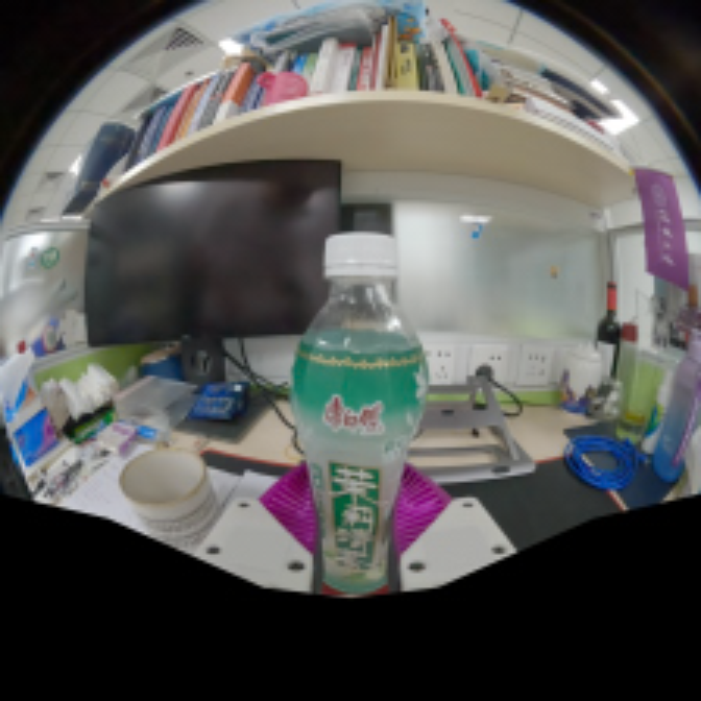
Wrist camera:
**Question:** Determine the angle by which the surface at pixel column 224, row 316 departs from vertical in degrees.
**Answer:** 3

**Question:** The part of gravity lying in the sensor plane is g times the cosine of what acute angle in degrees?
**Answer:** 12

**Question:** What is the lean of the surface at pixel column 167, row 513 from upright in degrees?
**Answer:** 1

